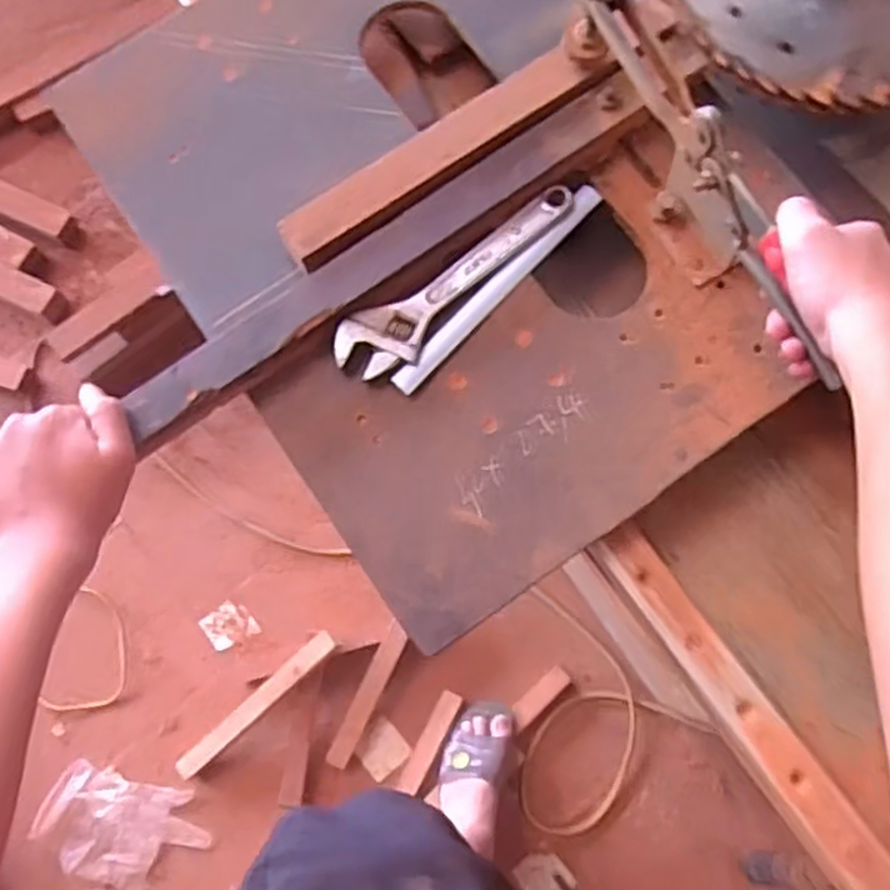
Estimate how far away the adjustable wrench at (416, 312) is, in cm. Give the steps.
Opposite edges: (334, 358), (573, 206)
Actual size parallel to the image plane ~ 19.2 cm
Apparent size = sqrt((573 - 334)**2 + (358 - 206)**2) = 283 px
Focal length ~ 830 px
Distance = focal length * actual size / apparent size = 830 * 19.2 / 283 = 56.3 cm
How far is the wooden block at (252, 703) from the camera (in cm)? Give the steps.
Opposite edges: (179, 775), (332, 637)
Actual size parallel to the image plane ~ 31.3 cm
Apparent size = sqrt((332 - 179)**2 + (775 - 637)**2) = 206 px
Distance = focal length * actual size / apparent size = 830 * 31.3 / 206 = 126.1 cm
